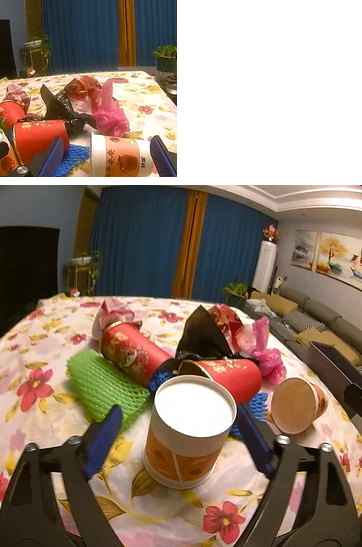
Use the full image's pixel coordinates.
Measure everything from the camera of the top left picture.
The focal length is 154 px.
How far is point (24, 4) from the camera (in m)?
2.063
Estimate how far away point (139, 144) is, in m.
0.192
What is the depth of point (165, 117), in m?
0.340
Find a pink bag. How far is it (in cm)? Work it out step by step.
Position in the image: (109, 115)
Opposite edges: (94, 117), (119, 106)
Size in the image = sqrt((119 - 94)**2 + (117 - 106)**2) = 27 px
True size ~ 5.2 cm
Distance from the camera = focal length * true size / size in the image = 154 * 5.2 / 27 = 29.7 cm
